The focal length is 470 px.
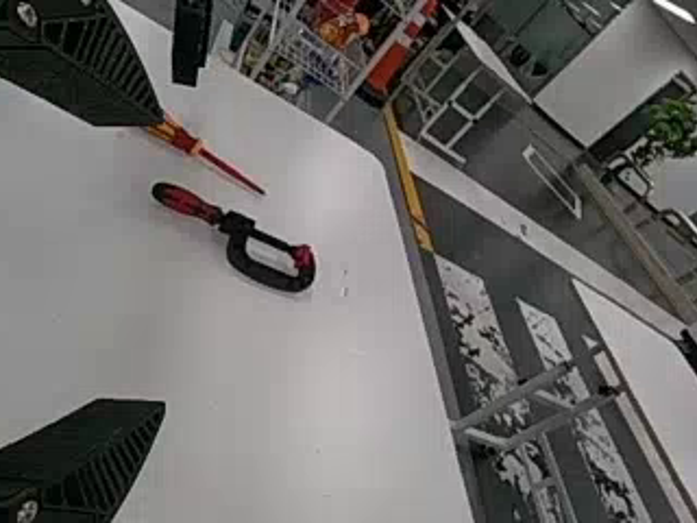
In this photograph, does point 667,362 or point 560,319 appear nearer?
point 667,362

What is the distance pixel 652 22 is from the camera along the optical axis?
6.724 m

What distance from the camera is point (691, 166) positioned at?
24.692ft

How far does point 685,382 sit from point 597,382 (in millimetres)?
1705

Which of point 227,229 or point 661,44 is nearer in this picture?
point 227,229

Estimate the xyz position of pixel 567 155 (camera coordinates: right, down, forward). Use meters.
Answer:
(3.491, -1.689, 7.592)

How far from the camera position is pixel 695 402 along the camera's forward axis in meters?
1.306

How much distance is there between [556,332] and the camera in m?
2.983

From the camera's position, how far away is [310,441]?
0.442m

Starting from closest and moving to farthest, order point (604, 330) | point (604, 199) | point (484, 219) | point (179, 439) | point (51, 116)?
point (179, 439), point (51, 116), point (604, 330), point (484, 219), point (604, 199)

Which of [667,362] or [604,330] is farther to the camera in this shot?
[667,362]

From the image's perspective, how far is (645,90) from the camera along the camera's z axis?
7.221 metres

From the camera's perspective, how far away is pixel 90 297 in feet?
1.292

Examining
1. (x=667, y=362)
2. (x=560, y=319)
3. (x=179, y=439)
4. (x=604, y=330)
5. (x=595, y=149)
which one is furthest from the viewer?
(x=595, y=149)

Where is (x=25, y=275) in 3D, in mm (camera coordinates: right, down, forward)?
(-259, 11, 371)

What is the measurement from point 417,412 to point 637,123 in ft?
27.321

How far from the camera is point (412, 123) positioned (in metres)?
3.874

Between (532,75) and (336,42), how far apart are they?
678.0 cm

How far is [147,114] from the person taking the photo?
0.177 metres

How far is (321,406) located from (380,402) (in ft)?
0.283

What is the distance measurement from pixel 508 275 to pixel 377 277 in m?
2.583

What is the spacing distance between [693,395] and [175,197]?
1492 millimetres

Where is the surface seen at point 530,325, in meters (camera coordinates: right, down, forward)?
(1.065, 0.378, 2.795)
